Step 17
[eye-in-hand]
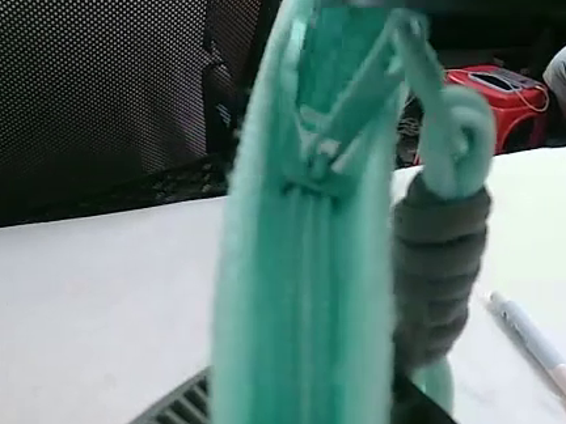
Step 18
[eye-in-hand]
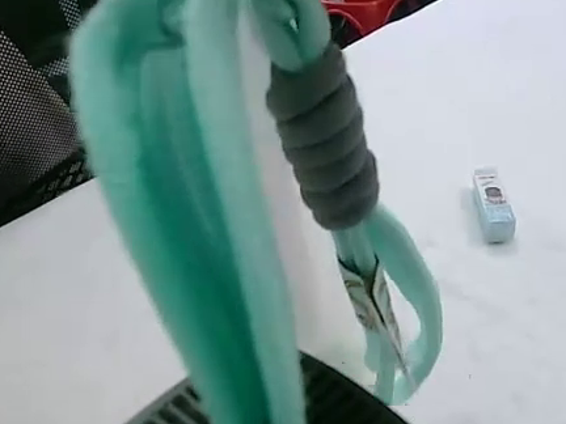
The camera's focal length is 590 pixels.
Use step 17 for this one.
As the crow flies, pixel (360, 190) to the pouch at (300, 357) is 3cm.
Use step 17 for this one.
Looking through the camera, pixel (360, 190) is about 9cm away.
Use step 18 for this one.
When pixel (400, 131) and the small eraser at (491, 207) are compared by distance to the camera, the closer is the small eraser at (491, 207).
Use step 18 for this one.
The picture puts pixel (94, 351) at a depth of 32cm.
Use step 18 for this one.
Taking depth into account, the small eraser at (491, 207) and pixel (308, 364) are 22cm apart.
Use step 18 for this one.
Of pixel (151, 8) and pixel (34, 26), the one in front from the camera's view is pixel (151, 8).
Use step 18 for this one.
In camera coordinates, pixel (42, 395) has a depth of 31cm.
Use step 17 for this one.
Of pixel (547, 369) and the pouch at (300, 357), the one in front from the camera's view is the pouch at (300, 357).
